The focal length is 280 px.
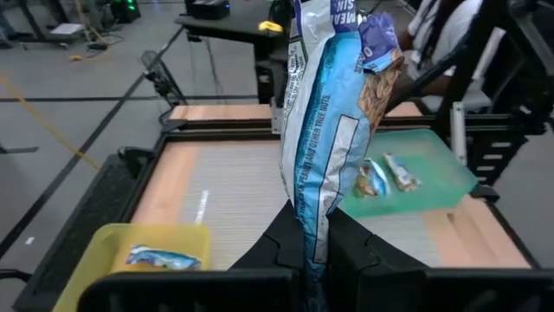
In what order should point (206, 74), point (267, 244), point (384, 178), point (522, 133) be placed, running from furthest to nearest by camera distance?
point (206, 74) → point (522, 133) → point (384, 178) → point (267, 244)

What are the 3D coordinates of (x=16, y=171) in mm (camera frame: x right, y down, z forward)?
(-1800, 85, 1896)

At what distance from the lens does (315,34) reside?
81 millimetres

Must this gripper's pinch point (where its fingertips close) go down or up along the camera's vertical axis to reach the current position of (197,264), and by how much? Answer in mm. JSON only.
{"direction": "down", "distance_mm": 153}

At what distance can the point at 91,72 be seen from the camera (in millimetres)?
3053

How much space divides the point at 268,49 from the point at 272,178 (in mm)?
575

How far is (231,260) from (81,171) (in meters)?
1.89

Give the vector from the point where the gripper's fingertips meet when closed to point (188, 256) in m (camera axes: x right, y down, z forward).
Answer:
(-0.160, 0.142, 0.349)

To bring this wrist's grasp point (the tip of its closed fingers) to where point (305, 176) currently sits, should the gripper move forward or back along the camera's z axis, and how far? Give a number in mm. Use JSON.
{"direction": "back", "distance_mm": 29}

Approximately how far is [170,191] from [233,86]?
7.679 feet

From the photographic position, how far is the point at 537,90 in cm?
68.3

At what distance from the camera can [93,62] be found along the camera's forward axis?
3.25m

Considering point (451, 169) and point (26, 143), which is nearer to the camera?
point (451, 169)

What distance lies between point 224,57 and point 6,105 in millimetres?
2129

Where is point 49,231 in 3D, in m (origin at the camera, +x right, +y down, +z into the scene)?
(-1.263, 0.402, 1.525)

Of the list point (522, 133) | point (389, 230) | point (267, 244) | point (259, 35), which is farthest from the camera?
point (259, 35)

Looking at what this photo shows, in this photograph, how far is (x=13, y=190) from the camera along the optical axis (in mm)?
1764

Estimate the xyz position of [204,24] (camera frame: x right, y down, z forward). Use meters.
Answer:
(-0.284, -0.511, 1.062)

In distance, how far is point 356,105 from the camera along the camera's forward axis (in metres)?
0.07

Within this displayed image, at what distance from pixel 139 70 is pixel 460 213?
3.34m

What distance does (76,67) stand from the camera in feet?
10.40

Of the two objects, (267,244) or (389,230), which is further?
(389,230)

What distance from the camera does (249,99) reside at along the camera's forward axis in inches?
102.78

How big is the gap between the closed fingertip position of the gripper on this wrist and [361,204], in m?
0.49

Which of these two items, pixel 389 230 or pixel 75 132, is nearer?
pixel 389 230

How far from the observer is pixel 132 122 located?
2.33 m
